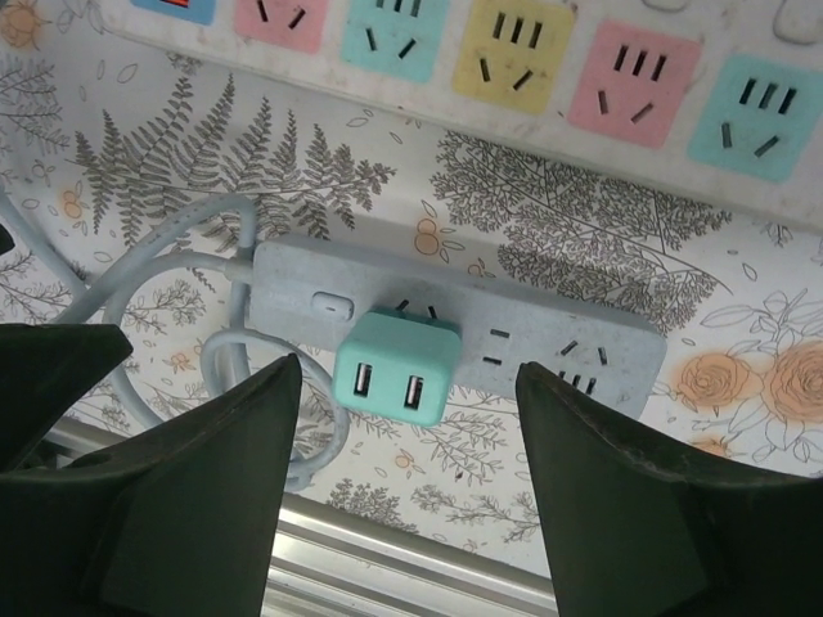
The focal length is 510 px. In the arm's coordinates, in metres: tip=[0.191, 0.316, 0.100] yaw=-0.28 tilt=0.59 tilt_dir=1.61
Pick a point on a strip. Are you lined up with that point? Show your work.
Strip: at (515, 334)
Where the gripper would land: (428, 333)
Offset right in the picture ≈ 0.030 m
Offset up in the picture ≈ -0.010 m
Picture right, in the arm's axes = (cos(yaw), sin(yaw)) = (cos(-0.28), sin(-0.28)) = (0.961, -0.276)
Picture up, in the arm's axes = (-sin(yaw), cos(yaw)) = (0.276, 0.961)
Move = offset right × picture right + offset up × picture up = 0.030 × (0.961, -0.276) + (-0.010) × (0.276, 0.961) = (0.026, -0.018) m
Goal = tip + move = (0.191, 0.316) + (0.026, -0.018) = (0.217, 0.298) m
Distance to move = √(0.026² + (-0.018)²) = 0.032 m
Lined up (within 0.02 m)? 0.032 ≥ 0.02, so no
